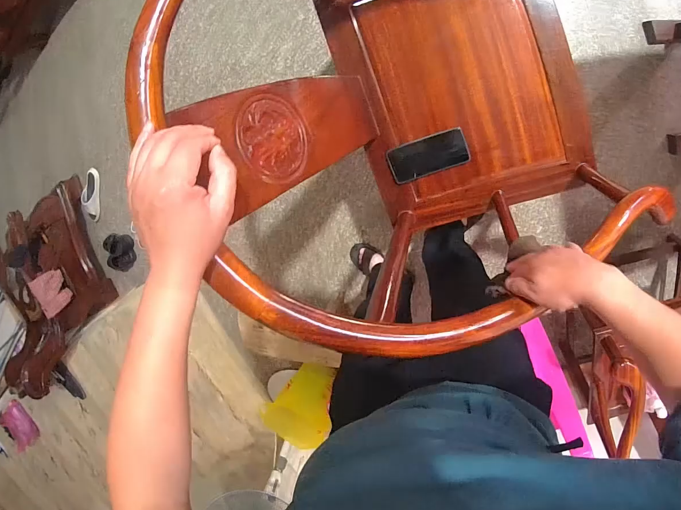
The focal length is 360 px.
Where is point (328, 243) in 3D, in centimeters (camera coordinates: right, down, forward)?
(-4.5, -4.3, 136.9)

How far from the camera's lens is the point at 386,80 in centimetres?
65.7

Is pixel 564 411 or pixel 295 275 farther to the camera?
pixel 295 275

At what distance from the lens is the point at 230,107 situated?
35.6 cm

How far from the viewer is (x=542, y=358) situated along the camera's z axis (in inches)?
34.72

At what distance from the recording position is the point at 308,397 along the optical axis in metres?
1.31

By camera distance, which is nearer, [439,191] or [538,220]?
[439,191]

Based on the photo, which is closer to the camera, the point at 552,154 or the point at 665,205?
the point at 665,205

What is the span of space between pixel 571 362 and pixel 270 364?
146.6 centimetres

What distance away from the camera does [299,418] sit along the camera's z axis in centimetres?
131.4

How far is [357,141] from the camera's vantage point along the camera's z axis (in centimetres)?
57.9

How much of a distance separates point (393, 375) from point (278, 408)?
3.335 ft

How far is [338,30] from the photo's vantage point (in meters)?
0.64

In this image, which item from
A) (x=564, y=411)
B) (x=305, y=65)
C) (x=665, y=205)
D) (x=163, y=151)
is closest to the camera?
(x=163, y=151)

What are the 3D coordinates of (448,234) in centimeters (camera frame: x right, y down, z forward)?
(35.1, -6.7, 112.2)

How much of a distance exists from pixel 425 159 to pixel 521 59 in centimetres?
29.2

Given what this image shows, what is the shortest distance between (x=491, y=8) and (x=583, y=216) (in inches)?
35.99

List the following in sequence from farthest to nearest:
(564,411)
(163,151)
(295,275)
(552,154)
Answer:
1. (295,275)
2. (564,411)
3. (552,154)
4. (163,151)

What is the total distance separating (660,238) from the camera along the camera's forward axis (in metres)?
1.04

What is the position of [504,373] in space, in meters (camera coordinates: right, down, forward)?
(0.248, 0.188, 0.488)

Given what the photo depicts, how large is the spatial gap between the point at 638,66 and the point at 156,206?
1.42m

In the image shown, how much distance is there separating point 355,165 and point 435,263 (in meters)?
0.47

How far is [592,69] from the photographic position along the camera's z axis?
0.84 meters
